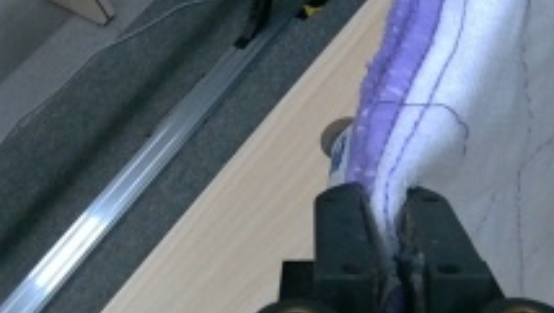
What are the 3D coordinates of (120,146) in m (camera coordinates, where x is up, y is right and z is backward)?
(0.023, -0.389, -1.463)

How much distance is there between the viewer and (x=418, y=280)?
7.9cm

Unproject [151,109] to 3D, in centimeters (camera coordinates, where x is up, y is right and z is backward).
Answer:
(11.8, -32.0, -150.4)

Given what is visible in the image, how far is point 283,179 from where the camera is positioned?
20.11 inches

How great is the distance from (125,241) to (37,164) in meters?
0.368

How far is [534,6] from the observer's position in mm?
134

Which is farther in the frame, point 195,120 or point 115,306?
point 195,120

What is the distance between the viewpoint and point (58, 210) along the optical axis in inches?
54.99

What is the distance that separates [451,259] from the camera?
0.078 metres

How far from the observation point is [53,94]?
162.2 cm

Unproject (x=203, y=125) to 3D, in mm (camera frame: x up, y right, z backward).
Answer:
(75, -179, -1433)

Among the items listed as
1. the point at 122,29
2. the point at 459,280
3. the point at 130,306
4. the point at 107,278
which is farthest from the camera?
the point at 122,29

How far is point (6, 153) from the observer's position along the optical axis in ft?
5.051

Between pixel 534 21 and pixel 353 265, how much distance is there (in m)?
0.091

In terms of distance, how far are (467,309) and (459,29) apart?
66 millimetres

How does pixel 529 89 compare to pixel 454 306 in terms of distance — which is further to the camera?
pixel 529 89

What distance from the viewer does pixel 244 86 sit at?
4.825 feet

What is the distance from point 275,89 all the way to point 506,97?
1326 mm

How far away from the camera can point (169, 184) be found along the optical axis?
1.361 metres

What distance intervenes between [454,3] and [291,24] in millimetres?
1458

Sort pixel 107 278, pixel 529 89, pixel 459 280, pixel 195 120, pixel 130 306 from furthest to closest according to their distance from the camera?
pixel 195 120, pixel 107 278, pixel 130 306, pixel 529 89, pixel 459 280

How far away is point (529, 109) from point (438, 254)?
79 mm
